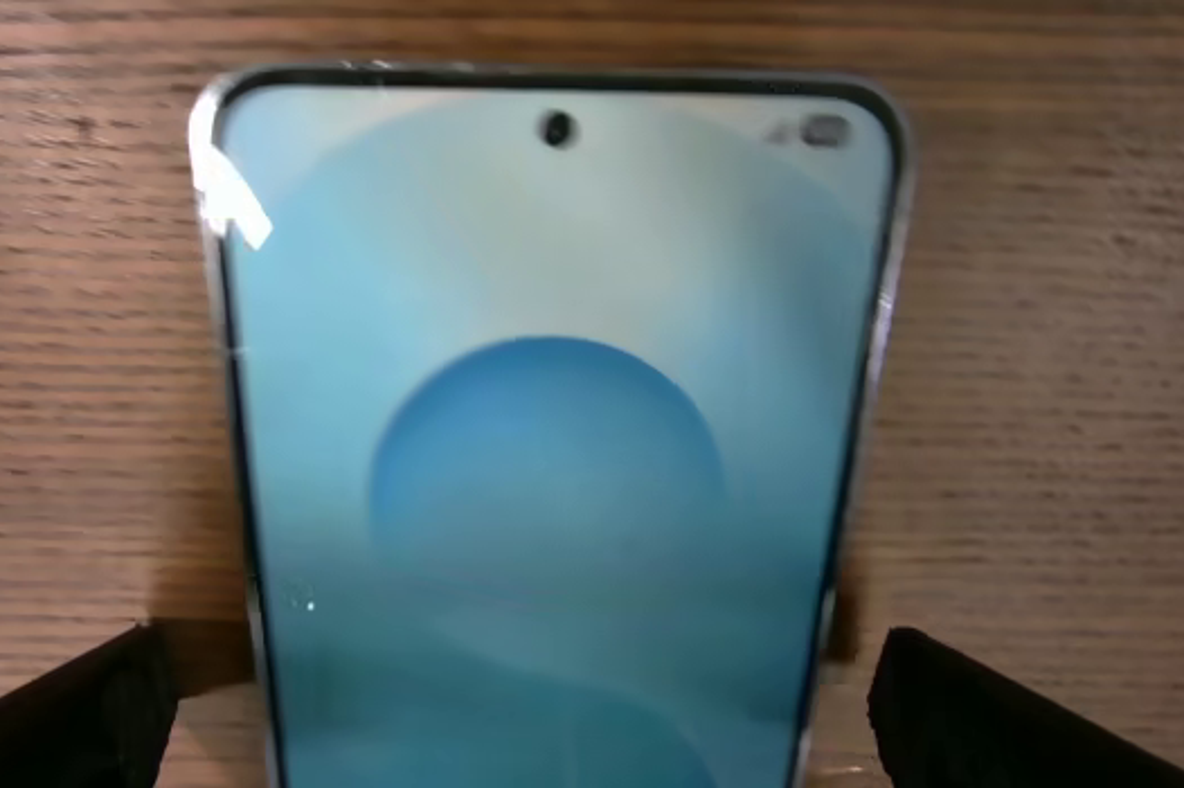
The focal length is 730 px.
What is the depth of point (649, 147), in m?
0.077
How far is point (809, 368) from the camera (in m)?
0.086
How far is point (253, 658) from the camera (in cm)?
10.0
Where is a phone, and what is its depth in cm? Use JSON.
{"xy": [554, 266], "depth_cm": 8.0}
